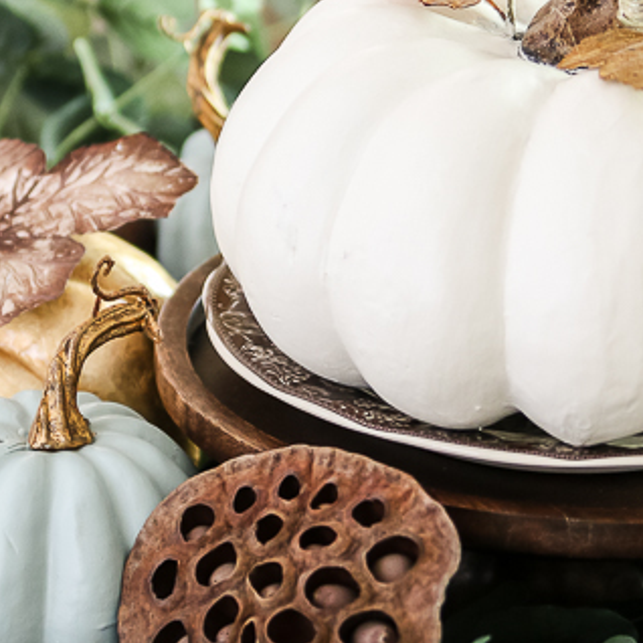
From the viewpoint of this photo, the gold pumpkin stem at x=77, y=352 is 76.4 centimetres away.
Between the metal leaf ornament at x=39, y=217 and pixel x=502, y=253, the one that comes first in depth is pixel x=502, y=253.
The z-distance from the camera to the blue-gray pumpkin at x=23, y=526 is 74.4 centimetres.
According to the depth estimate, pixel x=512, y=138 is 72.6 centimetres from the camera.
